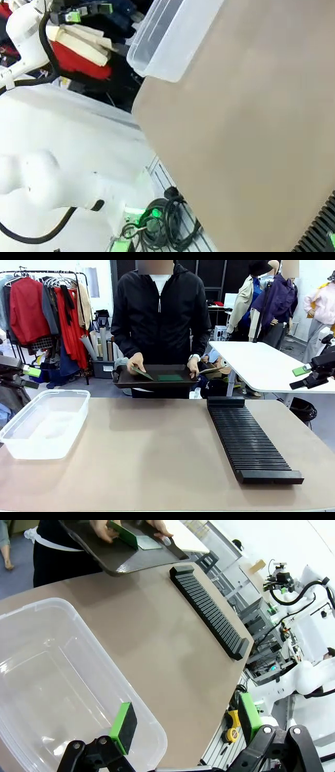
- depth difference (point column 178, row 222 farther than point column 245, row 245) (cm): 41.7
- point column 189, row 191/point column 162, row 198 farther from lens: point column 162, row 198
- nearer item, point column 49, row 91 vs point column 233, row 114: point column 233, row 114
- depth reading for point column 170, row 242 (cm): 90.0
